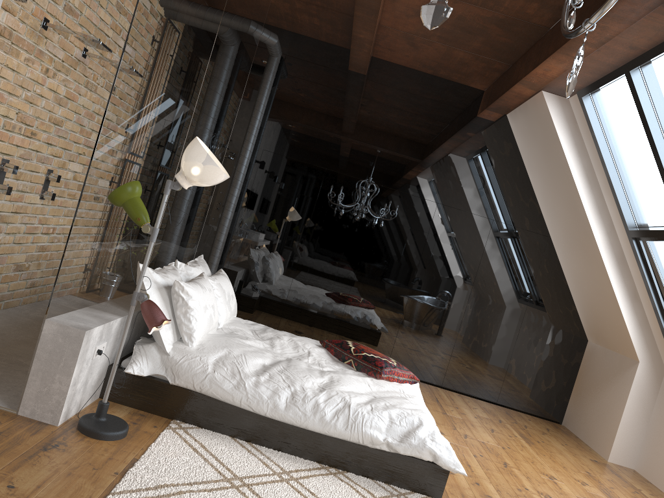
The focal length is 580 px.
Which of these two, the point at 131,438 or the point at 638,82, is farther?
the point at 638,82

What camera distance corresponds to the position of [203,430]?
3.31 metres

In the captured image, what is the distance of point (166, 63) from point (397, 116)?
3.58m

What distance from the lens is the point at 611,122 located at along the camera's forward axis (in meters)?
4.96

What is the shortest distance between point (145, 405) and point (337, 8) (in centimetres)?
397

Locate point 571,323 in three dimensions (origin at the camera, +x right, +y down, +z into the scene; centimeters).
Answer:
(273, 85, 656)

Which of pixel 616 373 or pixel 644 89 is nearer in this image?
pixel 644 89

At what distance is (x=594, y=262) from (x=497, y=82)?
6.80 ft

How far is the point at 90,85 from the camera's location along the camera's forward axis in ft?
15.7

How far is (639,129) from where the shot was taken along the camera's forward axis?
460 cm

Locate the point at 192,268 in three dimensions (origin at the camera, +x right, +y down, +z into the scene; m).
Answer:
(-1.06, 0.15, 4.36)

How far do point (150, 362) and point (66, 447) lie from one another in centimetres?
74

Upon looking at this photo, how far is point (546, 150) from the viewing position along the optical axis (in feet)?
19.0

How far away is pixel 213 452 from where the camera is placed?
3072 mm

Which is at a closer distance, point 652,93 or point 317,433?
point 317,433

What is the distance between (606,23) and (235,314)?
3458 mm

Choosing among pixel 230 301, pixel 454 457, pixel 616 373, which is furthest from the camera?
pixel 616 373

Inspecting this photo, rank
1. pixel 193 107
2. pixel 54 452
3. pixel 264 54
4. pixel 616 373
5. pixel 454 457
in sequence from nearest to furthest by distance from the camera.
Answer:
pixel 54 452 < pixel 454 457 < pixel 193 107 < pixel 616 373 < pixel 264 54

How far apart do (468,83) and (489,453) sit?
3.93 m

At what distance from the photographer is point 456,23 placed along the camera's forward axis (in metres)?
4.95

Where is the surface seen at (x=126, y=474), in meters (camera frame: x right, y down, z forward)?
(-0.91, 1.00, 2.55)

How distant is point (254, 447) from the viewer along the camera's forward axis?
130 inches

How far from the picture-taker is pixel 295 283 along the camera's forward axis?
21.5 ft
